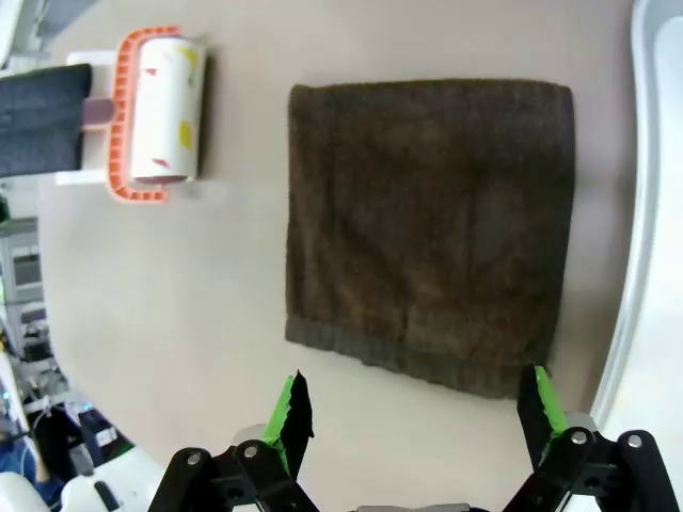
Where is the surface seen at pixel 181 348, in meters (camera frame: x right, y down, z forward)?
(-0.139, 0.073, 0.329)

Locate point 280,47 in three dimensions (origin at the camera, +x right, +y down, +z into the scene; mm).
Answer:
(-37, -148, 232)

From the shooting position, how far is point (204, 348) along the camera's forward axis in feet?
1.019

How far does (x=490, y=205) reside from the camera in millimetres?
177

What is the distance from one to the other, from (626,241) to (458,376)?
11.0 cm

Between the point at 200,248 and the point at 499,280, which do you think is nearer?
the point at 499,280

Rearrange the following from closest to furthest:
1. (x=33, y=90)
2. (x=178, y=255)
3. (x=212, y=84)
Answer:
(x=33, y=90), (x=212, y=84), (x=178, y=255)

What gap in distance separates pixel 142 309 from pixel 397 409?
26.9 centimetres

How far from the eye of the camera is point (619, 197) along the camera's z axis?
0.484ft

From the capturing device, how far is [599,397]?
5.85 inches

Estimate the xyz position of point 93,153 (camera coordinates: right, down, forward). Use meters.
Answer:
(-0.176, -0.083, 0.237)

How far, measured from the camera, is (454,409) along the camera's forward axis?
20.5 cm

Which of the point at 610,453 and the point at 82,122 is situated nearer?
the point at 610,453

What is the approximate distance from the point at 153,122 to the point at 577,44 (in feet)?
0.846

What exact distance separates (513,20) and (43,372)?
7.659 feet

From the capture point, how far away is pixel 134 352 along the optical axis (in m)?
0.381

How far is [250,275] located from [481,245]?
0.524 feet

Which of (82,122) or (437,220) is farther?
(82,122)

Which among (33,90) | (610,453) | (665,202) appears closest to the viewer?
(610,453)

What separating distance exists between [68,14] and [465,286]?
10.272 ft

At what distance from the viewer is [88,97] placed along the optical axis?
22.0 cm

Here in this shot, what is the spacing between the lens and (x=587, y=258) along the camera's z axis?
0.160m

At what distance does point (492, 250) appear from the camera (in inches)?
7.04
